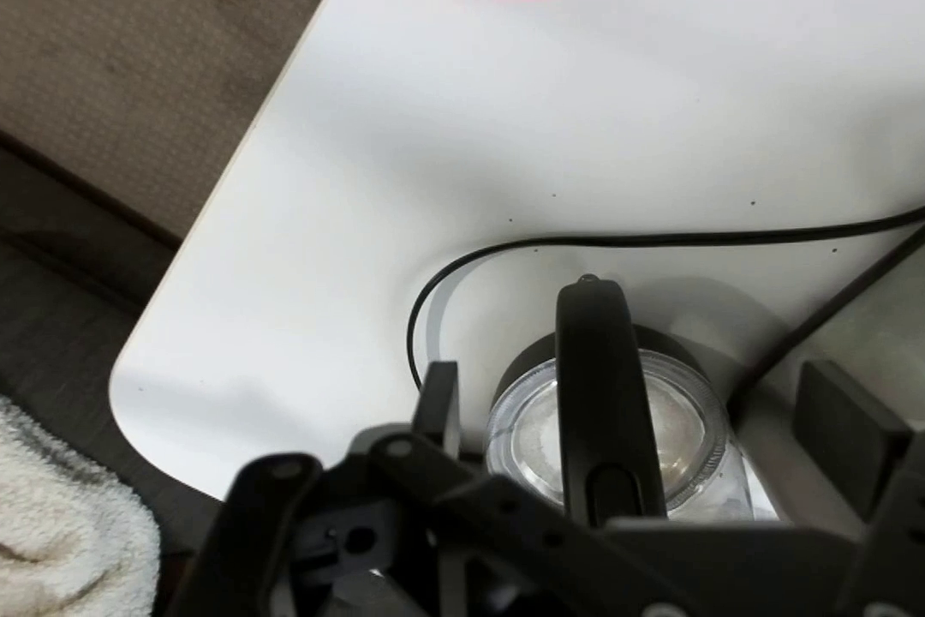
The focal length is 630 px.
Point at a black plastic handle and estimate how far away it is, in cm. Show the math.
Pixel: (608, 440)
Opposite edges: (558, 406), (645, 392)
Size in the image = sqrt((645 - 558)**2 + (406 - 392)**2) = 88 px
Real size ~ 3.5 cm
Distance from the camera = focal length * real size / size in the image = 630 * 3.5 / 88 = 25.1 cm
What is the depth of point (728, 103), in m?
0.32
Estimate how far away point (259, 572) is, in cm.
8.5
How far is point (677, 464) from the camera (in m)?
0.35
